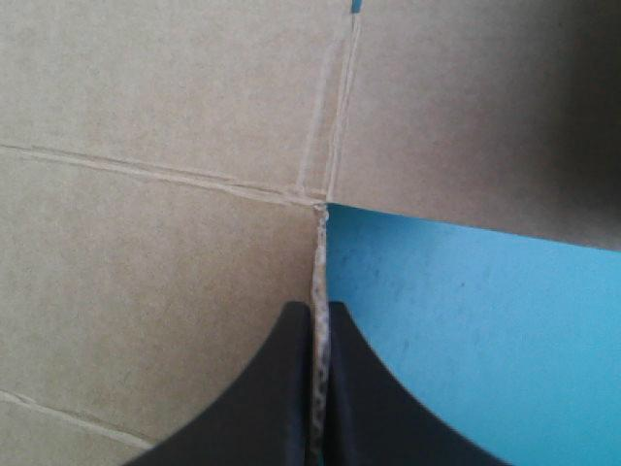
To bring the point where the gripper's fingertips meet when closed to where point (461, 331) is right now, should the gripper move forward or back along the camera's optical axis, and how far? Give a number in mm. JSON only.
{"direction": "forward", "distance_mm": 135}

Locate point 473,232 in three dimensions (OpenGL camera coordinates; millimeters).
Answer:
(88, -12, -259)

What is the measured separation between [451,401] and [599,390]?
0.257ft

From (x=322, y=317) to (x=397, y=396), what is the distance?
0.102 feet

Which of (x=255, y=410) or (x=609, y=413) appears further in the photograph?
(x=609, y=413)

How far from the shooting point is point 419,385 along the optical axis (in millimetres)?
256

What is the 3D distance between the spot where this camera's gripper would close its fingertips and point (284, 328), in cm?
2.3

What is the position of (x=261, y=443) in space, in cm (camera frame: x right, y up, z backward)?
(-0.6, -3.1, -6.4)

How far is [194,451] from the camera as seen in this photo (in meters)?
0.061

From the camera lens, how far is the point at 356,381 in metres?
0.083

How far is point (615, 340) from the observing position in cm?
25.7

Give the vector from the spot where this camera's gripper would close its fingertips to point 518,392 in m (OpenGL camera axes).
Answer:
(0.109, -0.064, -0.134)

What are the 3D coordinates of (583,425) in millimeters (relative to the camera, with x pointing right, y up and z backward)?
(145, -114, -255)

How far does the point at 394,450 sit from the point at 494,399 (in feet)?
0.734

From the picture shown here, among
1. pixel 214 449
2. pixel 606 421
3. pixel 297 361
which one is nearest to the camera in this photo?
pixel 214 449

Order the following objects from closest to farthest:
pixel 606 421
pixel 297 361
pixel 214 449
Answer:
pixel 214 449 → pixel 297 361 → pixel 606 421

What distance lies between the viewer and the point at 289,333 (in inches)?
3.93

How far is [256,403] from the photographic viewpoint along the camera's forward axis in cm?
7.5

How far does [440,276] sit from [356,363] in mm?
180

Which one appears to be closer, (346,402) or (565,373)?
(346,402)

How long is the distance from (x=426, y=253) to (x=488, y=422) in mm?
94

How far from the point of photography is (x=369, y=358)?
9.1 centimetres

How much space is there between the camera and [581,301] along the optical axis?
258mm

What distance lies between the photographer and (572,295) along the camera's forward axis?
0.846 feet

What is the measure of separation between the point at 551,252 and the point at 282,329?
0.207 meters

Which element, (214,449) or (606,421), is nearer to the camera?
(214,449)
